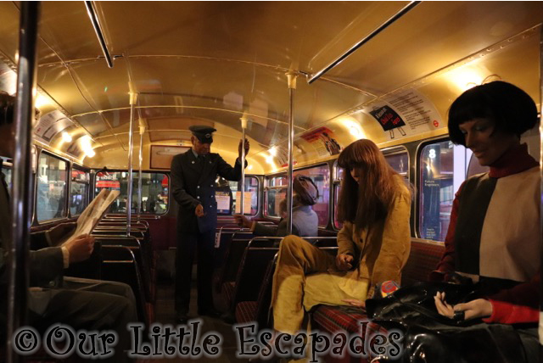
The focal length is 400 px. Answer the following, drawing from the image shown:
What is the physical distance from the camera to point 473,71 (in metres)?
3.07

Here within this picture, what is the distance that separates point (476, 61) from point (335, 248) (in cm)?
178

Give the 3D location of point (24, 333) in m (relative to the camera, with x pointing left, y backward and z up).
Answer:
(0.63, -1.02, -0.39)

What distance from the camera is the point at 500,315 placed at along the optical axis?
143cm

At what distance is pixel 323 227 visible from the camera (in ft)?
20.9

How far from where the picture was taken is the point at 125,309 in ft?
6.57

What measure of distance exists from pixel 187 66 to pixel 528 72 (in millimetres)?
2846

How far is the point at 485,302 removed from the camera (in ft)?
4.68

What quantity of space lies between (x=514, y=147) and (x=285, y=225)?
2.72 meters

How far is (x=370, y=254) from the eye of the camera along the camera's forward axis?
8.47ft

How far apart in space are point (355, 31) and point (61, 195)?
5.67m

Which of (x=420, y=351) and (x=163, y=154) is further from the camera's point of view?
(x=163, y=154)

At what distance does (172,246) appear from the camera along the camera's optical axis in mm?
8109

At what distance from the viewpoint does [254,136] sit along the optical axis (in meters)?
7.02

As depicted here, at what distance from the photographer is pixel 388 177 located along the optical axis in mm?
2562

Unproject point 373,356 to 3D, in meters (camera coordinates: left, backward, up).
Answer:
(-0.48, -1.88, -0.82)

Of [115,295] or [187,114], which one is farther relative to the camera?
[187,114]

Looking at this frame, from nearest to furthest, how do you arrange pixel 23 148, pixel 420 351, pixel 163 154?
pixel 23 148 → pixel 420 351 → pixel 163 154

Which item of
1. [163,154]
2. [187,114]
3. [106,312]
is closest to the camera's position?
[106,312]

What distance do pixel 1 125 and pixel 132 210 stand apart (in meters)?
6.86

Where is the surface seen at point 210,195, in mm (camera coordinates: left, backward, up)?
(628, -4145, -145)

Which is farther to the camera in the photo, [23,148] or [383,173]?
[383,173]

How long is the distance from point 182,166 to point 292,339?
2.20 m
